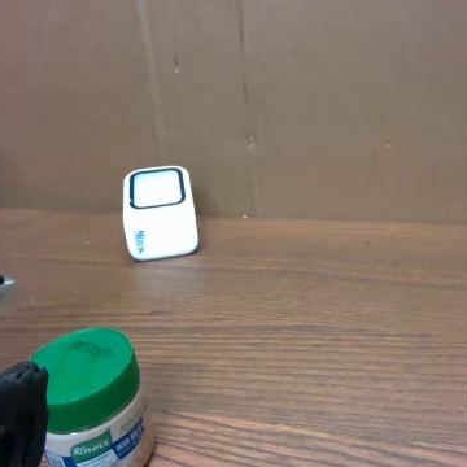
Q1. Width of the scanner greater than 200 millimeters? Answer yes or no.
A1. no

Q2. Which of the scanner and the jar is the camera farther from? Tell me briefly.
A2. Probably the scanner.

